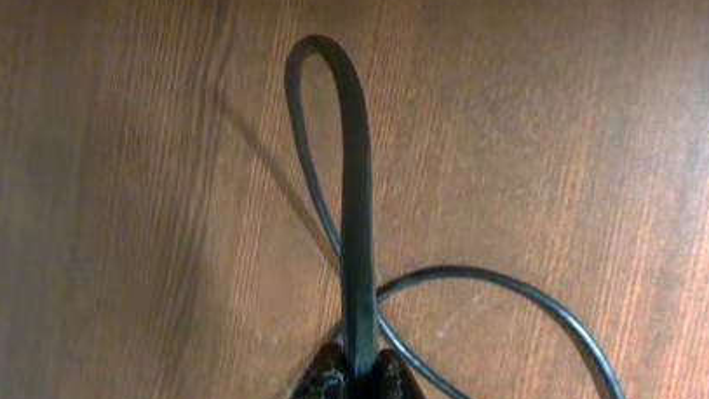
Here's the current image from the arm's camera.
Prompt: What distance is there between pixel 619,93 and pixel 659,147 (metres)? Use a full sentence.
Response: Pixel 619,93 and pixel 659,147 are 0.031 metres apart.

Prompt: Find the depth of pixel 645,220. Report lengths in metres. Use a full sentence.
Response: In this image, the depth of pixel 645,220 is roughly 0.259 metres.

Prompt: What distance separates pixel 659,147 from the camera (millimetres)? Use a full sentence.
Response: Pixel 659,147 has a depth from the camera of 254 millimetres.

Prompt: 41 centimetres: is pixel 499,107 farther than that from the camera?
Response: no

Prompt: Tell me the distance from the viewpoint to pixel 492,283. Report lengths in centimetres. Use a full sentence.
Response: Pixel 492,283 is at a depth of 28.3 centimetres.

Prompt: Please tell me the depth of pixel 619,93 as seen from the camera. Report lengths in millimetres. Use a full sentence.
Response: Pixel 619,93 lies at roughly 256 millimetres from the camera.

